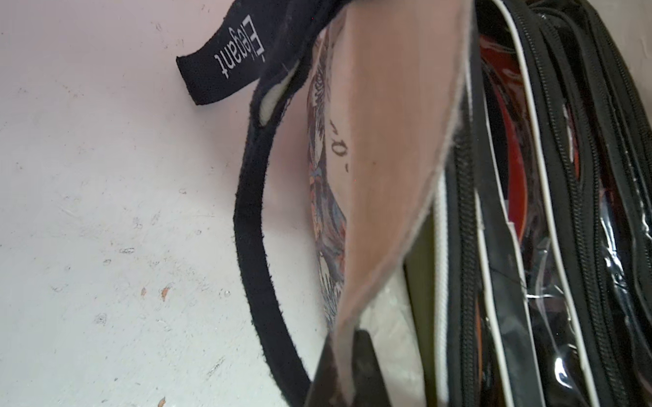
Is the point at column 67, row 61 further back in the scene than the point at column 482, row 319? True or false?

true

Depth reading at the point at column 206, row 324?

238 millimetres

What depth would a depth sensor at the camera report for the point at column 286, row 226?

267 millimetres

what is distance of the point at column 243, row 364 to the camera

246 millimetres

